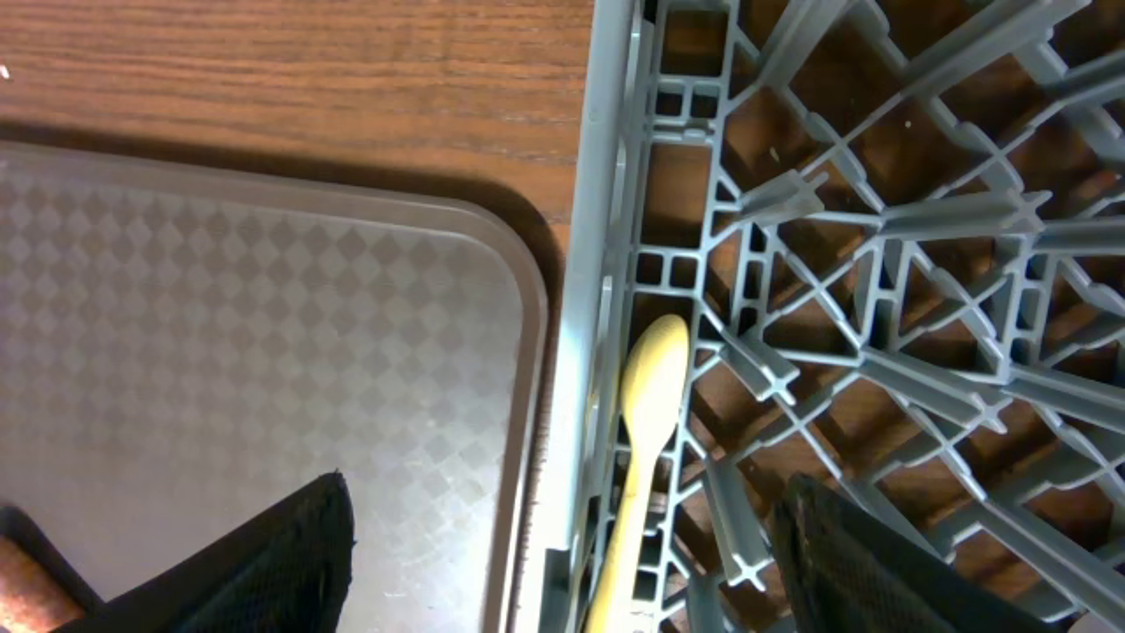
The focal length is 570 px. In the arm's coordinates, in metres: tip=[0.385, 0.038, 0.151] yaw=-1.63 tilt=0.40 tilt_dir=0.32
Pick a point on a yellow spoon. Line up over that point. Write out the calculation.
Yellow spoon: at (654, 377)
Going straight down, the gripper lands at: (592, 427)
Gap right in the image ≈ 0.018 m
Gap up in the image ≈ 0.004 m
Image right, in the arm's axes = (cos(yaw), sin(yaw)) = (cos(-1.63), sin(-1.63)) = (-0.059, -0.998)
Image up, in the arm's axes = (-sin(yaw), cos(yaw)) = (0.998, -0.059)
Move = gap right × image right + gap up × image up = 0.018 × (-0.059, -0.998) + 0.004 × (0.998, -0.059) = (0.003, -0.018) m
Goal = tip + move = (0.385, 0.038) + (0.003, -0.018) = (0.388, 0.020) m
Distance to move = √(0.003² + (-0.018)²) = 0.018 m
Lined up before moving (within 0.02 m)? 0.018 < 0.02, so yes
